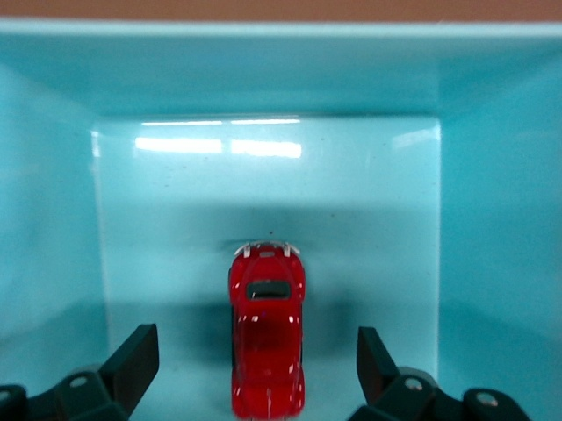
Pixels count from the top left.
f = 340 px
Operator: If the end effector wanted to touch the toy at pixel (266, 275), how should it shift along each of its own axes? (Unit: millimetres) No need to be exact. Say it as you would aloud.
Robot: two millimetres to the right, twenty millimetres up and thirty-two millimetres forward
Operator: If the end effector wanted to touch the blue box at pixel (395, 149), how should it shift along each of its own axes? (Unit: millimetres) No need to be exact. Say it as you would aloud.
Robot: eighty-five millimetres to the right, ninety-three millimetres up and sixty-eight millimetres forward
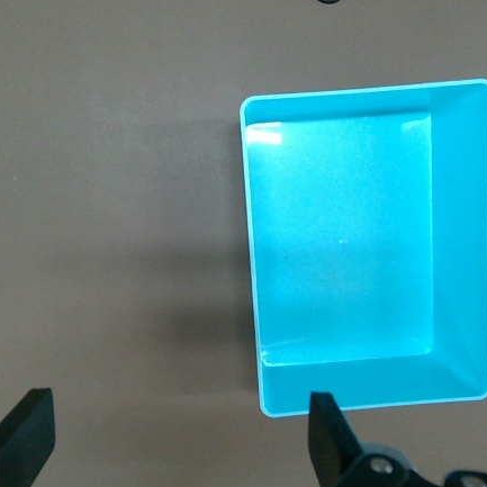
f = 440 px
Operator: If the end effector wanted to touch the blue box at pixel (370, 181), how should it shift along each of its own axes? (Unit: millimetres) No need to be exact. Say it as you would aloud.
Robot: two hundred millimetres to the right, ninety-three millimetres up and three hundred sixty-three millimetres forward
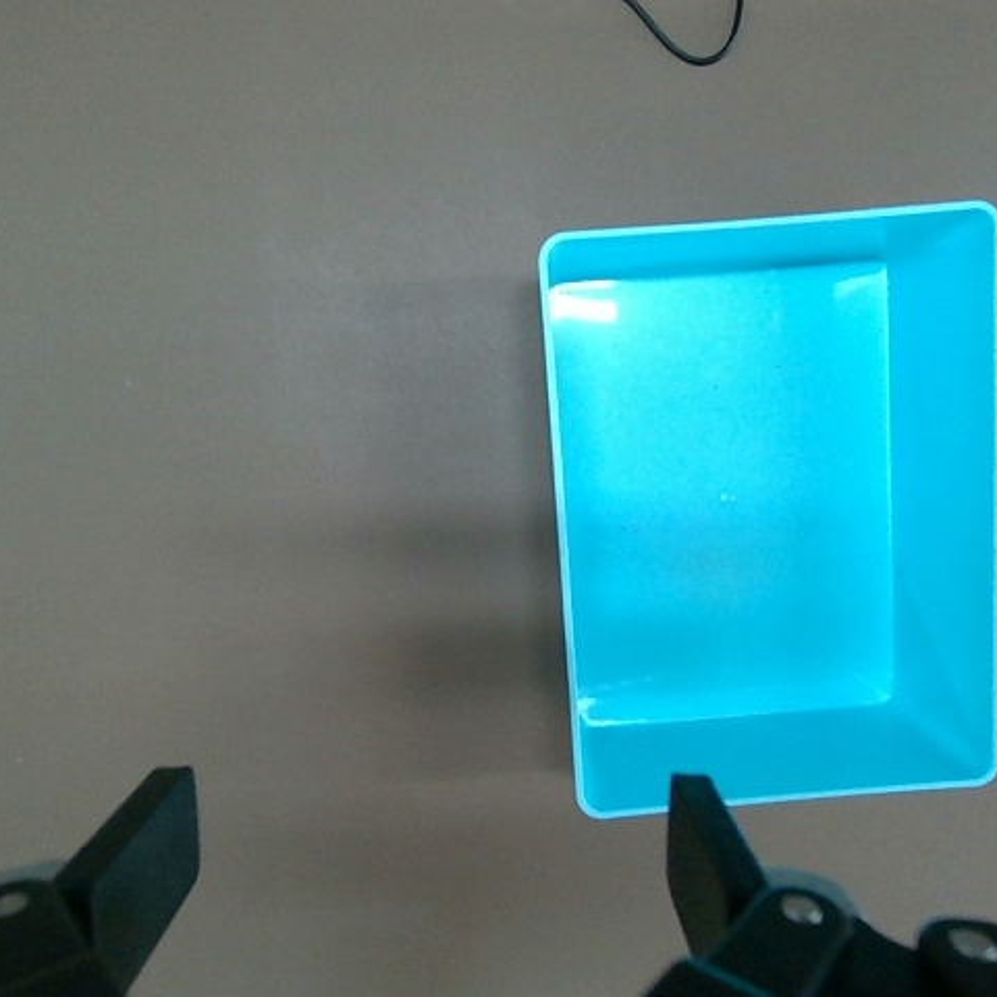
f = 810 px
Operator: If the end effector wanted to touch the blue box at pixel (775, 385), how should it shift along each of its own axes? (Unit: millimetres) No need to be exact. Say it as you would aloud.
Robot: one hundred ninety-eight millimetres to the right, ninety-three millimetres up and three hundred sixty-nine millimetres forward
